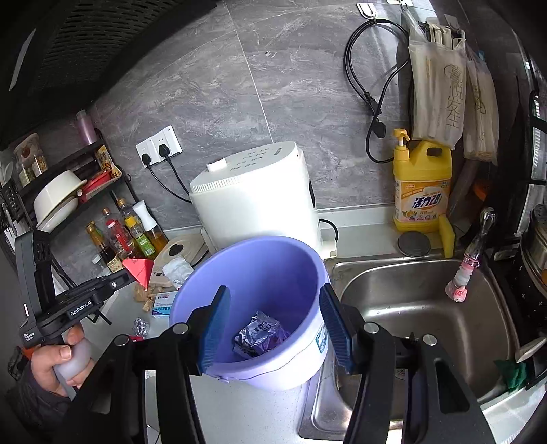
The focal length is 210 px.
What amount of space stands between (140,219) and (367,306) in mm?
744

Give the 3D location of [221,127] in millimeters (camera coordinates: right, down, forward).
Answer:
(-129, -264, 464)

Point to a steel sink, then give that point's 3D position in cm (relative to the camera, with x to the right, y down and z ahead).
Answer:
(417, 318), at (35.7, 20.9, 40.1)

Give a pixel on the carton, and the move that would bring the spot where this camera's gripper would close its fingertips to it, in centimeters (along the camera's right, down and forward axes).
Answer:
(162, 304), offset (-27.3, 13.7, 31.3)

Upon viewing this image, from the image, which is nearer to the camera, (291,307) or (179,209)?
(291,307)

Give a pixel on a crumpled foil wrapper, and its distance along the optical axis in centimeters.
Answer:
[260,333], 31.5 centimeters

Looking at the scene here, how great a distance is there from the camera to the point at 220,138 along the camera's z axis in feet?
1.58

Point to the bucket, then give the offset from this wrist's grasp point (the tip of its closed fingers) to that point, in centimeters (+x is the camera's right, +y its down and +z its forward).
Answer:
(239,260), offset (-5.2, 0.3, 18.1)

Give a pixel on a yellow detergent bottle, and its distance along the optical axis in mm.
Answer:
(421,191), 358 mm

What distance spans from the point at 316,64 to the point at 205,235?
45.9cm

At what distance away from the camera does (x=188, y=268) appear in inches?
21.26

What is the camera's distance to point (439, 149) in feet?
1.03

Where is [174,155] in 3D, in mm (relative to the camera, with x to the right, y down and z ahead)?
(-286, -227, 531)

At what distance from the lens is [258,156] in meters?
0.35

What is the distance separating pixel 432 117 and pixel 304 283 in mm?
391

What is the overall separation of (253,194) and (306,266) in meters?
0.12

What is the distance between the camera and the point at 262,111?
1.384 ft

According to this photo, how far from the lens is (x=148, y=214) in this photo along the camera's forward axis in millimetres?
646

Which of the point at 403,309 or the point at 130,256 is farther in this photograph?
the point at 130,256

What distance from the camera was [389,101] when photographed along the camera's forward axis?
33.3 cm

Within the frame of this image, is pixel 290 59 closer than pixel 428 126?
No

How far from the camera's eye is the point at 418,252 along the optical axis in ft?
1.22
